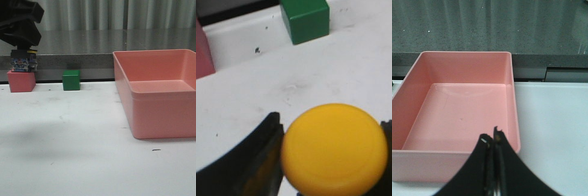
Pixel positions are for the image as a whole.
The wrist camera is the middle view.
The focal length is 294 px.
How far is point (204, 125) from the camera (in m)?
0.312
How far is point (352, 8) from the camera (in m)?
0.403
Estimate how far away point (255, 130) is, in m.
0.104
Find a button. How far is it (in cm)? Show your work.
Pixel: (335, 151)
Endpoints: (298, 190), (370, 115)
Size in the image = sqrt((370 - 298)^2 + (190 - 115)^2) = 104 px
Actual size ≈ 3.7 cm
Distance from the camera = focal length * actual size / size in the image = 294 * 3.7 / 104 = 10.5 cm
